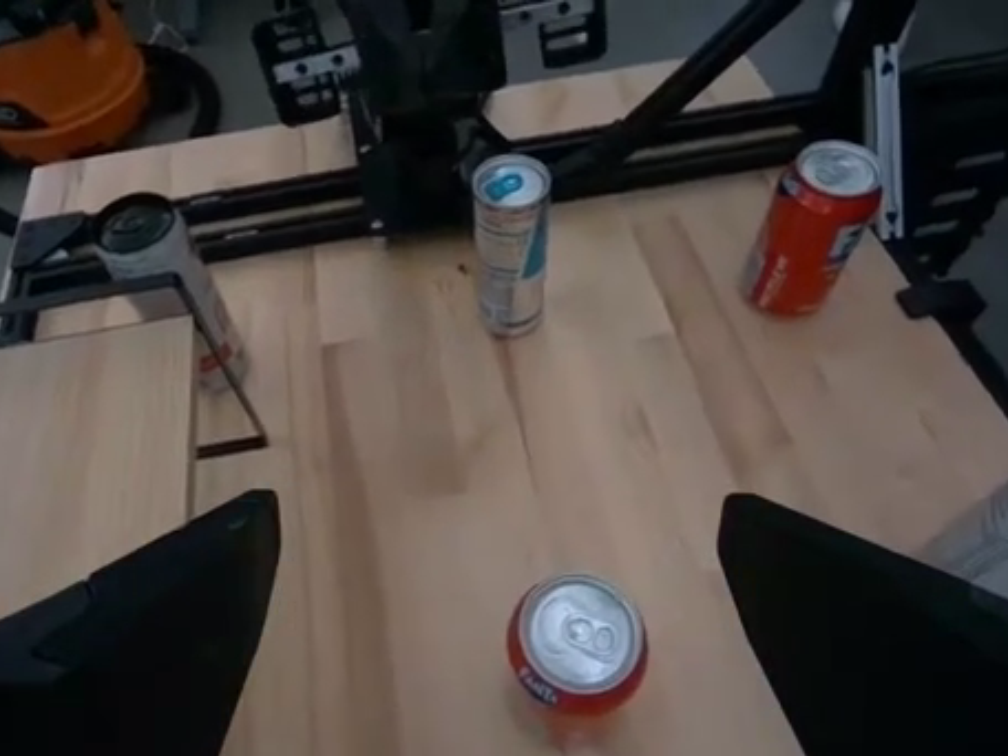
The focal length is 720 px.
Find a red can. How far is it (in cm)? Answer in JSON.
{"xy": [827, 186], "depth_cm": 46.8}
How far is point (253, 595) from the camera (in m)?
0.095
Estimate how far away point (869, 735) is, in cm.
7.6
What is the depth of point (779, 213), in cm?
50.2
